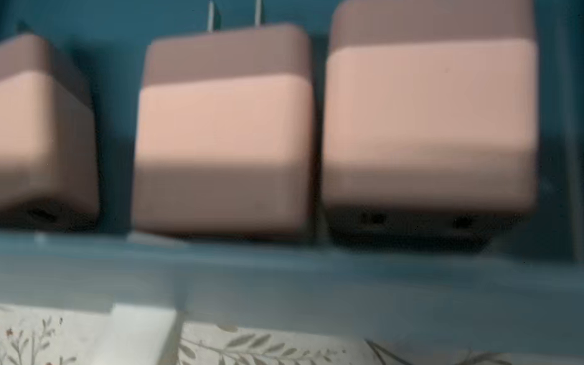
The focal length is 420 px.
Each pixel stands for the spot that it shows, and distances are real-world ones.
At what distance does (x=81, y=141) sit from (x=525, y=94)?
11.1 cm

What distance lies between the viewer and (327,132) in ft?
0.312

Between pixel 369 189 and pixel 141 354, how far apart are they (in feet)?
0.179

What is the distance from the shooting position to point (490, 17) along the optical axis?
9.6 cm

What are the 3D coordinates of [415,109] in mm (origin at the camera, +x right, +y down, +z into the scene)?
(25, -13, 92)

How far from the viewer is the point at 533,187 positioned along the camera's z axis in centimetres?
8.6

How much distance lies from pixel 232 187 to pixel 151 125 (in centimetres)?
2.5

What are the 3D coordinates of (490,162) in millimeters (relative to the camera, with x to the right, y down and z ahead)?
(38, -3, 87)

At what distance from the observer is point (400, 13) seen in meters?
0.100

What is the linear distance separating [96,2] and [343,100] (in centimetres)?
10.0

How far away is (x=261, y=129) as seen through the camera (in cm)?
9.5

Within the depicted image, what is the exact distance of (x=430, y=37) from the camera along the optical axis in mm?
97

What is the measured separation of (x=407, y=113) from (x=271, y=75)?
31 millimetres

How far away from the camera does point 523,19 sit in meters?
0.096

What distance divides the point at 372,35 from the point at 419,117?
0.021 m

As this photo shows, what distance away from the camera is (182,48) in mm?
105

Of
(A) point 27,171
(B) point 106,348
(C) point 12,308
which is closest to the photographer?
(B) point 106,348

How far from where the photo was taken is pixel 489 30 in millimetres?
95

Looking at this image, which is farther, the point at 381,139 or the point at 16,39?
the point at 16,39

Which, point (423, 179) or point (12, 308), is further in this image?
point (12, 308)

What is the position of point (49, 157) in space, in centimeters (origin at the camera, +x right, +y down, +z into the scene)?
(-6.3, -0.6, 10.5)

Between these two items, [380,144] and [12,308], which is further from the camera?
[12,308]

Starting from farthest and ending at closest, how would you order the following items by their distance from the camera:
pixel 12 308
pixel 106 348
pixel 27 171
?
pixel 12 308 → pixel 27 171 → pixel 106 348
